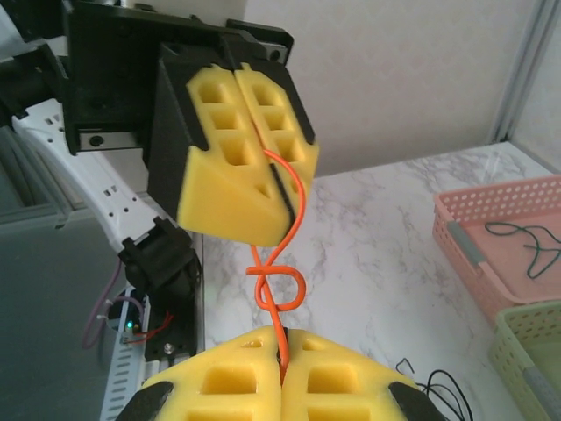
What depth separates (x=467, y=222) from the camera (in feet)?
1.92

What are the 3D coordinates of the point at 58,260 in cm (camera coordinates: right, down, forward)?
(-41.4, 8.9, 63.9)

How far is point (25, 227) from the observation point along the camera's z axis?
0.72 metres

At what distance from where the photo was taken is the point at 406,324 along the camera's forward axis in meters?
0.47

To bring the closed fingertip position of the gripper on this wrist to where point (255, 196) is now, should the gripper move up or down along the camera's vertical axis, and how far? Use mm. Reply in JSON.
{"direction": "up", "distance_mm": 41}

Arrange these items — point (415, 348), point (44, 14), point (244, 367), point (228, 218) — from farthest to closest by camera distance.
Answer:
point (415, 348)
point (44, 14)
point (228, 218)
point (244, 367)

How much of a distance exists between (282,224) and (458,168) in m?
0.73

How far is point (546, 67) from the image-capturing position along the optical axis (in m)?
0.70

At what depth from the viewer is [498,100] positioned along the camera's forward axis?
788 mm

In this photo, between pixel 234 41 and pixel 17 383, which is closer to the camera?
pixel 234 41

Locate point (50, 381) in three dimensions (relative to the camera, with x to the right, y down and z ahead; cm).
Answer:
(-31.2, 22.9, 46.5)

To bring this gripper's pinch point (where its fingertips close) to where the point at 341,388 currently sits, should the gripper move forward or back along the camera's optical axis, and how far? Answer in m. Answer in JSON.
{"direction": "back", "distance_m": 0.020}

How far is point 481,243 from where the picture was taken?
561mm

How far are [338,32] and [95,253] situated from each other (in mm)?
609

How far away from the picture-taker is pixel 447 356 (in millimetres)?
433

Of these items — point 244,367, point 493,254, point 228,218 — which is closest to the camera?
point 244,367

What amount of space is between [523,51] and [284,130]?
82.0 centimetres

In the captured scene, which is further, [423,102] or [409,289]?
[423,102]

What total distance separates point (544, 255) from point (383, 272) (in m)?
0.25

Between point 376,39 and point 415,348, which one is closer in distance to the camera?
point 415,348

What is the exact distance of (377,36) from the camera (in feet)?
2.11

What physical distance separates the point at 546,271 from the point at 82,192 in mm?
653

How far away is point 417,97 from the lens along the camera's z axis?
2.448 ft

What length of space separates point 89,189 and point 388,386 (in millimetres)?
440

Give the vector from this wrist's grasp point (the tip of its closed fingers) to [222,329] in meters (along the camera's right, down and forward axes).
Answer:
(-0.084, 0.131, 0.403)

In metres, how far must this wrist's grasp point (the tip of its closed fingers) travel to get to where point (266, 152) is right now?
0.06

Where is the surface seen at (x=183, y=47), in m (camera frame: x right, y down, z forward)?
(-0.035, -0.060, 0.125)
